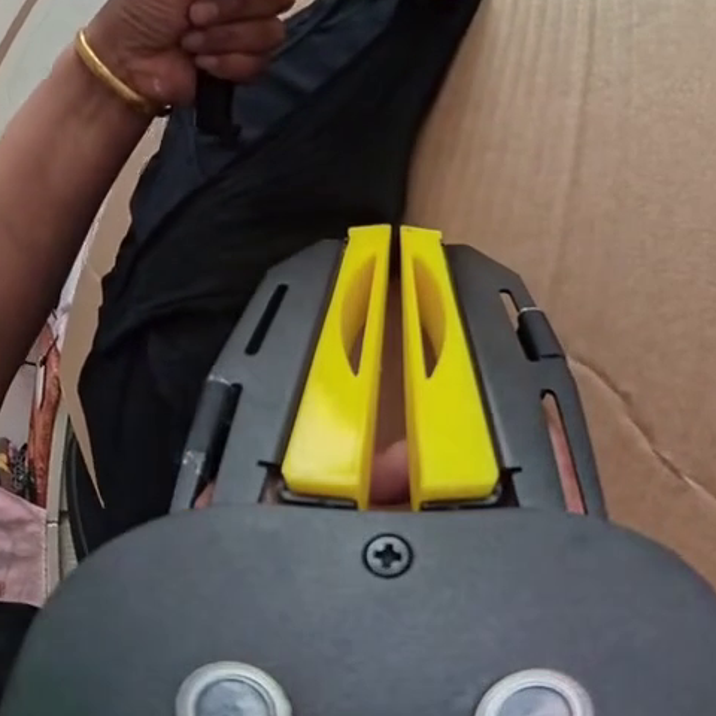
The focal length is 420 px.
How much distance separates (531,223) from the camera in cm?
22.4

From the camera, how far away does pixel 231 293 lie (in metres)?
0.414

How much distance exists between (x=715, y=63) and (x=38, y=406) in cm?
232.7

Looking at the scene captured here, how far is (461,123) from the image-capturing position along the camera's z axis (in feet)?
0.862

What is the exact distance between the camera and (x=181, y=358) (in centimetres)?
48.0

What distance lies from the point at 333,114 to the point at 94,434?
0.707m

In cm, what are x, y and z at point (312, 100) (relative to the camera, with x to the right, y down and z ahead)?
(-5.2, -26.2, 37.8)

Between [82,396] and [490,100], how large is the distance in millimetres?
901

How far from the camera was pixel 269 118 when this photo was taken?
0.446 metres

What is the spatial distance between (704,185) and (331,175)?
0.281 metres

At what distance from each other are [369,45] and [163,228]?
42.9cm

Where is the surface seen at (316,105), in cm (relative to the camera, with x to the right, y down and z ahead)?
(-4.5, -25.1, 36.9)

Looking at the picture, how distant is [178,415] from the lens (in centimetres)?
47.0

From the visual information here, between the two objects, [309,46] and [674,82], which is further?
[309,46]

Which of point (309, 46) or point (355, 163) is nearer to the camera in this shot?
point (355, 163)

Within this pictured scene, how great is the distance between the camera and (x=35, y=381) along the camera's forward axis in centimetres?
176.4

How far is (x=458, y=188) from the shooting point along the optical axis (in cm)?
26.1

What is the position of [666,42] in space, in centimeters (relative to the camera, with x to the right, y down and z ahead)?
(18.9, -17.6, 15.9)

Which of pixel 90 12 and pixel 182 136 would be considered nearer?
pixel 182 136

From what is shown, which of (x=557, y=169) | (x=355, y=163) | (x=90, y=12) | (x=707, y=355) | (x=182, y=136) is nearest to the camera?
(x=707, y=355)

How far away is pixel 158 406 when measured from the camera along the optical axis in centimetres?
52.7

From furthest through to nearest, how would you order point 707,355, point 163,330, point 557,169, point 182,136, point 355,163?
point 182,136 → point 163,330 → point 355,163 → point 557,169 → point 707,355

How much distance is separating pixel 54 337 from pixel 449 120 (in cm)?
165.3
